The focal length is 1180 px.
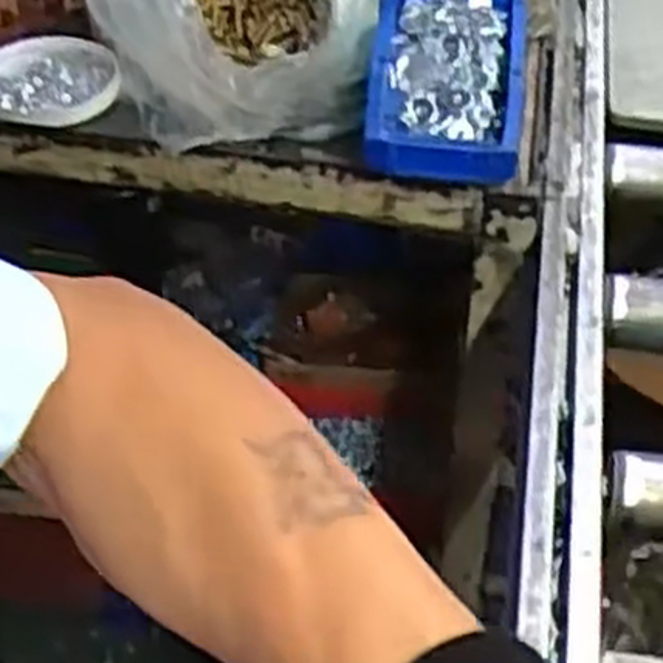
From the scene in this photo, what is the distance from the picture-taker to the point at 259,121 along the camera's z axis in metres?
0.776

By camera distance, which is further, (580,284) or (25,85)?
(25,85)

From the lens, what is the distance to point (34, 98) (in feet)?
2.682

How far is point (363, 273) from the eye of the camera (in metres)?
1.158

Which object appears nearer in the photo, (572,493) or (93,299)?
(93,299)

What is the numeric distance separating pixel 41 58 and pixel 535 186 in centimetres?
36.1

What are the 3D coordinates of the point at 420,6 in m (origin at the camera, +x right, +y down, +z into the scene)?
(0.061, -0.224, 0.808)

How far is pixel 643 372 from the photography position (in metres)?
0.966

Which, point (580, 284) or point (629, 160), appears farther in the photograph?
point (629, 160)

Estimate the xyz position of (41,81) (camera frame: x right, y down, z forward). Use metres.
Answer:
(-0.201, -0.174, 0.828)

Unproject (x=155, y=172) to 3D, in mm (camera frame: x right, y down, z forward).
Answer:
(-118, -107, 798)

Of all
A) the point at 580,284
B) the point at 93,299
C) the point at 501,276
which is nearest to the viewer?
the point at 93,299

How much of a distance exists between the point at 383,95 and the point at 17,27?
0.299 m

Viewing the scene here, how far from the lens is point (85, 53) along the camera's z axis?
2.768 ft

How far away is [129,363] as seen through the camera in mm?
374

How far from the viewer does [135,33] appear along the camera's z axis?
816 millimetres

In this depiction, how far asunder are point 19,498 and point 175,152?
16.98 inches

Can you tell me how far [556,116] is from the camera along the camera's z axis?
2.782ft

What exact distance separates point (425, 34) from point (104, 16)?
0.226 meters

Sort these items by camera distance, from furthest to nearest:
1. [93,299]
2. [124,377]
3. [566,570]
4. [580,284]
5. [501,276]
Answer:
[501,276], [580,284], [566,570], [93,299], [124,377]

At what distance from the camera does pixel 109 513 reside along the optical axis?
1.137ft

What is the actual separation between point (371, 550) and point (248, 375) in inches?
3.24
